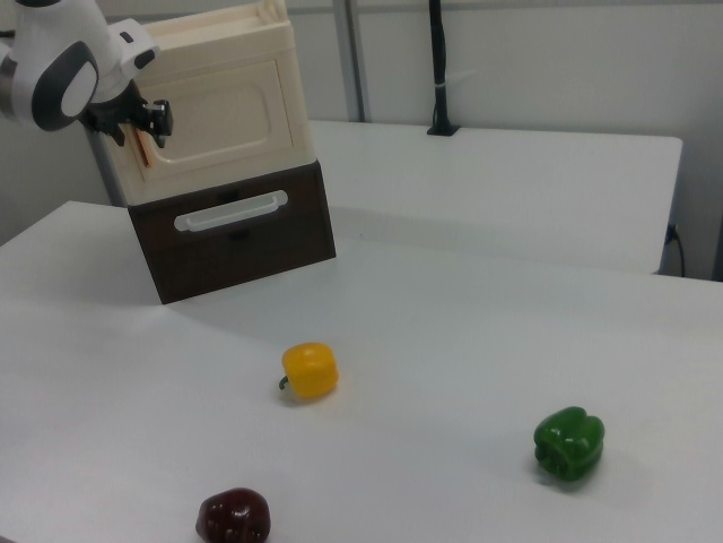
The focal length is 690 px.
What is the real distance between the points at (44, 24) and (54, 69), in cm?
5.0
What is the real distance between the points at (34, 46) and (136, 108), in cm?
22.1
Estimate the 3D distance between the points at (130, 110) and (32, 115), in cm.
20.1
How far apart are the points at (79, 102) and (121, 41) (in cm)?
14.2
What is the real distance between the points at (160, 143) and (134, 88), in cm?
13.0
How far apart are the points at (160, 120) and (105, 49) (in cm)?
16.9
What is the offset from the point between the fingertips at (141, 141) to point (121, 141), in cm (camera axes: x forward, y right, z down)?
-0.8, -3.0, 0.1
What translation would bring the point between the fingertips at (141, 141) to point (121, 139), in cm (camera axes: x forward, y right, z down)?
-0.8, -3.0, -0.2
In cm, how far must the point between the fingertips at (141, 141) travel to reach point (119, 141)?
3.5
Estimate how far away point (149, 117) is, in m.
1.06
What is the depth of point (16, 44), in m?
0.78
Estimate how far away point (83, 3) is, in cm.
80.4
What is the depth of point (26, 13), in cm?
77.4
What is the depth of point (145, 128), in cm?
104.6
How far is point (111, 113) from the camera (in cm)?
97.4
